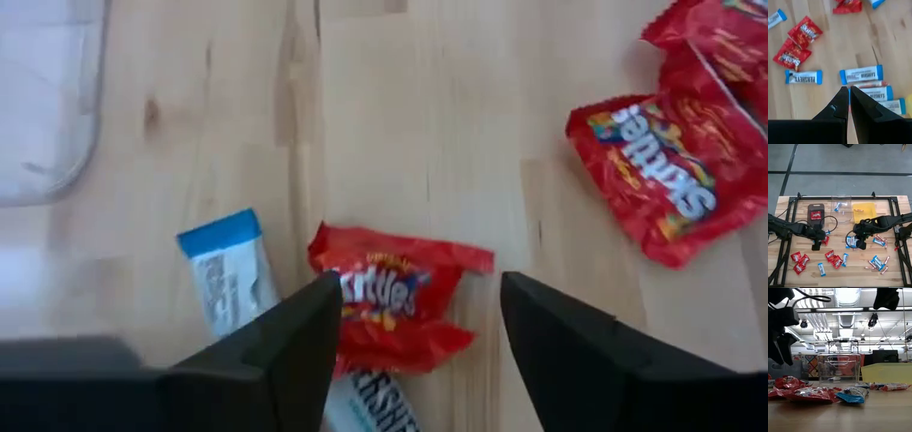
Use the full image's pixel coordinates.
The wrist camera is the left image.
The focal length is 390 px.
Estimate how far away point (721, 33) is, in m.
0.16
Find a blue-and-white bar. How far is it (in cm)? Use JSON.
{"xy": [224, 273], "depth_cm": 15.6}
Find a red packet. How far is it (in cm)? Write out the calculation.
Pixel: (391, 291)
Endpoints: (387, 369), (403, 236)
Size in the image = √((403 - 387)² + (369 - 236)²) = 134 px
Actual size ≈ 5.1 cm
Depth = focal length · actual size / size in the image = 390 · 5.1 / 134 = 14.8 cm
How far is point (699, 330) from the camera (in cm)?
15.7
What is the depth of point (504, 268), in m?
0.17
